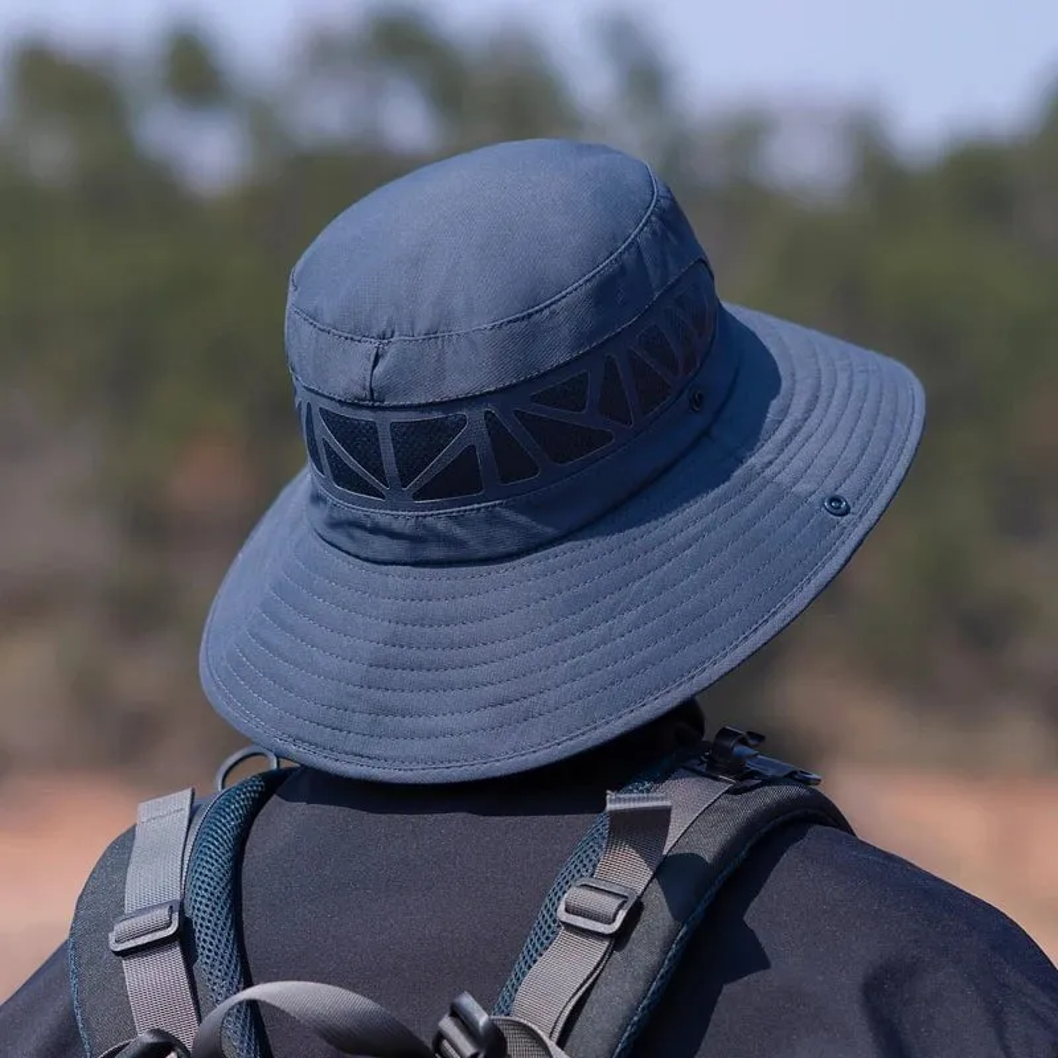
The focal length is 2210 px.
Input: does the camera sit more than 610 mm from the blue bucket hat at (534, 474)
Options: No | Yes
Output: Yes
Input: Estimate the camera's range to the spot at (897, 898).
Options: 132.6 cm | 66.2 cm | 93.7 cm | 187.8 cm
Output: 93.7 cm
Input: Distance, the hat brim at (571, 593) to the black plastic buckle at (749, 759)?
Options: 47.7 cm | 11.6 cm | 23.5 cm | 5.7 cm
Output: 11.6 cm
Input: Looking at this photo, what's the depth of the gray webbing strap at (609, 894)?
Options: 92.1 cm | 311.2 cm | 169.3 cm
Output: 92.1 cm
